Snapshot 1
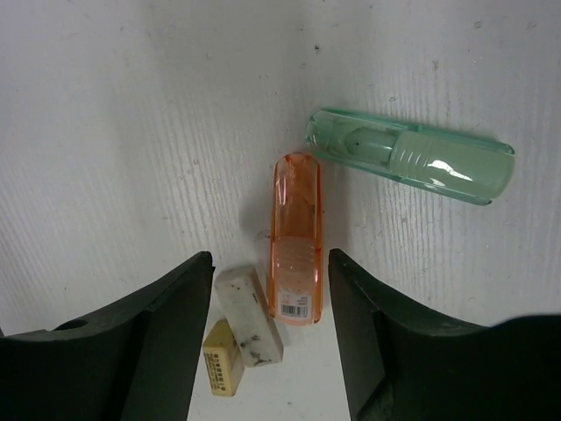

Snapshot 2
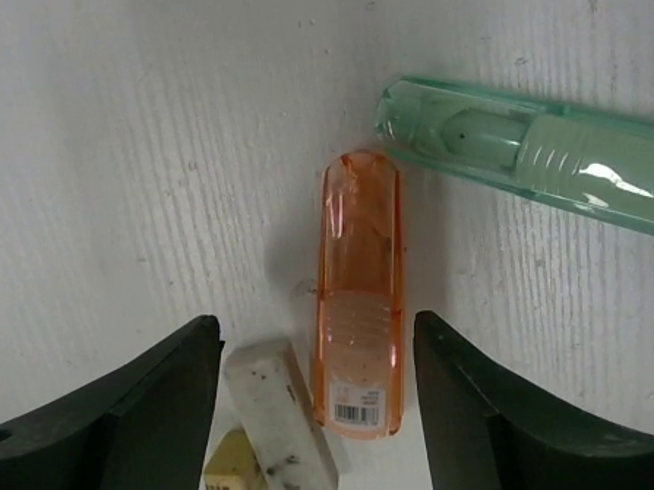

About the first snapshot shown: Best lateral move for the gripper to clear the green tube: left.
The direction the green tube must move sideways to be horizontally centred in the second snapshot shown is left.
